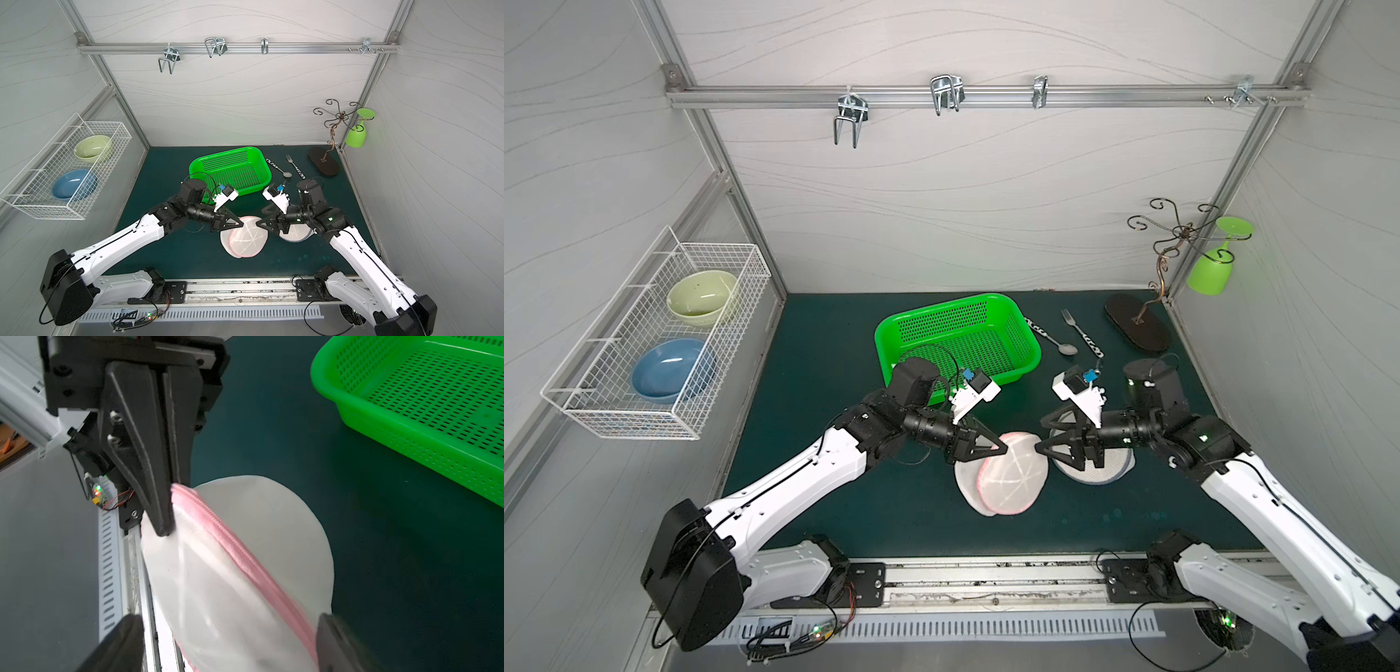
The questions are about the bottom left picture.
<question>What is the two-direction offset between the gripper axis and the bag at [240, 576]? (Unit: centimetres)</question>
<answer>right 0.5 cm, up 0.8 cm</answer>
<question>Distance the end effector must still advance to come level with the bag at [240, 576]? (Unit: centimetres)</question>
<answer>1.6 cm</answer>
